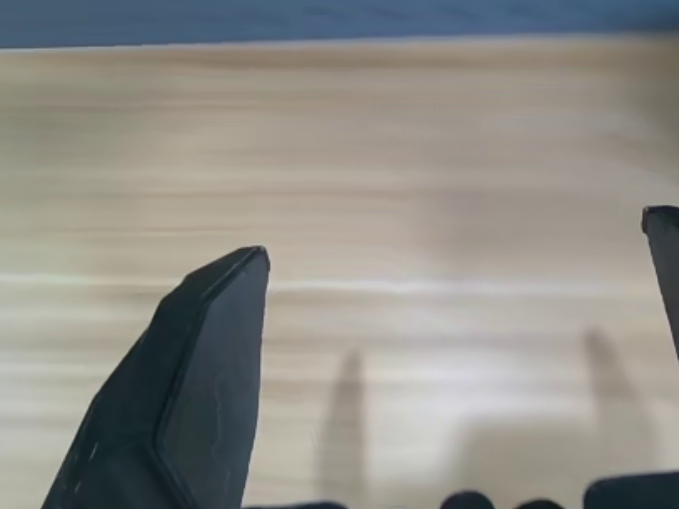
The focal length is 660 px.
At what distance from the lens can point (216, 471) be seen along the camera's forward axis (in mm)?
91

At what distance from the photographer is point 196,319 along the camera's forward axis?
3.70 inches

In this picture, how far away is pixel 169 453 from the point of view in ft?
0.257

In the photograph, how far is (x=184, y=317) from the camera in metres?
0.095

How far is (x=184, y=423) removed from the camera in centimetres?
8.3

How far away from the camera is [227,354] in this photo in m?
0.100

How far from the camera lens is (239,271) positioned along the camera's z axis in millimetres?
109

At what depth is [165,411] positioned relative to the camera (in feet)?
0.262

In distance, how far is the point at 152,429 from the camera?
77 millimetres
